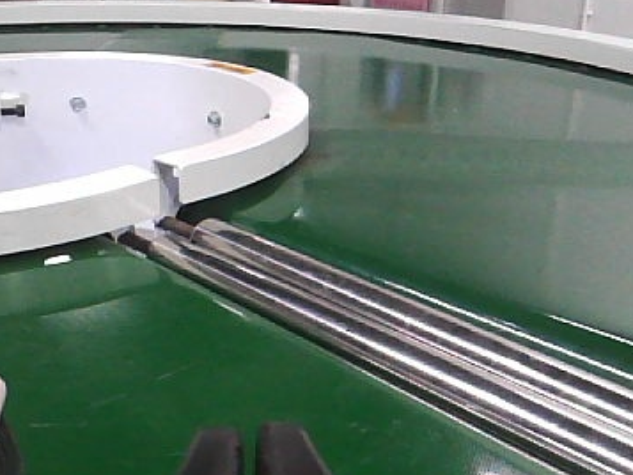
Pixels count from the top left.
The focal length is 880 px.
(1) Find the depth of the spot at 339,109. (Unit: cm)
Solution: 105.2 centimeters
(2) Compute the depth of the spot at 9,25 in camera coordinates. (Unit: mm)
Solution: 1560 millimeters
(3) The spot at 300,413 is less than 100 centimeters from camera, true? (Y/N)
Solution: Y
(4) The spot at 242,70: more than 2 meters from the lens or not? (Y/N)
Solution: N
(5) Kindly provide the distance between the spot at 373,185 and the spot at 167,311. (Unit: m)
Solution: 0.304 meters
